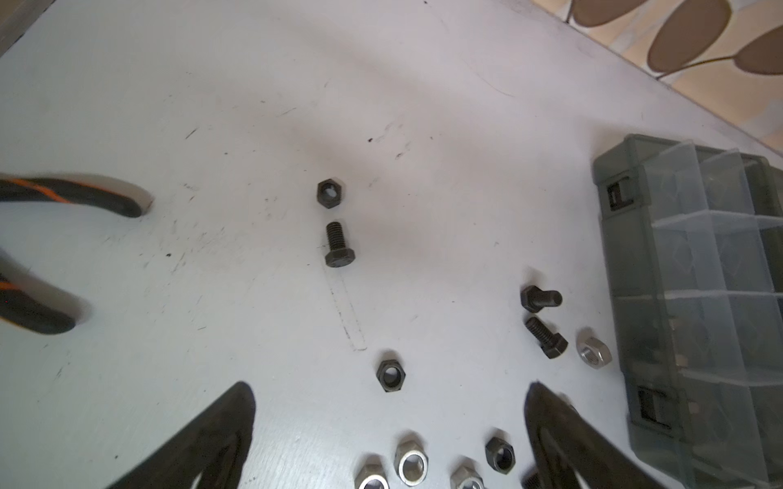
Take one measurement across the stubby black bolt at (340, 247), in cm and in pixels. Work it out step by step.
Actual size ≈ 3.4 cm
Opposite edges: (340, 224), (340, 266)
Size in pixels = 266 - 224 = 42 px
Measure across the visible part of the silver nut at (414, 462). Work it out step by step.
Actual size ≈ 2.5 cm
Opposite edges: (396, 468), (427, 458)
Size in pixels = sqrt((427 - 396)^2 + (468 - 458)^2) = 33 px
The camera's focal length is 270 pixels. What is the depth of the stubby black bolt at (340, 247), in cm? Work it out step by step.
Depth = focal length * actual size / size in pixels = 270 * 3.4 / 42 = 21.9 cm
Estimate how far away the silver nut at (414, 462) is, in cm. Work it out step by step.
Depth = focal length * actual size / size in pixels = 270 * 2.5 / 33 = 20.5 cm
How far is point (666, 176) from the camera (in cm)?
29.6
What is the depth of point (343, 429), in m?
0.213
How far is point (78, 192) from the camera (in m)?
0.190
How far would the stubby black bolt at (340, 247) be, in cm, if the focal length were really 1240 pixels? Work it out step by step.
Depth = focal length * actual size / size in pixels = 1240 * 3.4 / 42 = 100.4 cm
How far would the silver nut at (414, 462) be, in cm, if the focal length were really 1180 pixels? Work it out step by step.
Depth = focal length * actual size / size in pixels = 1180 * 2.5 / 33 = 89.4 cm
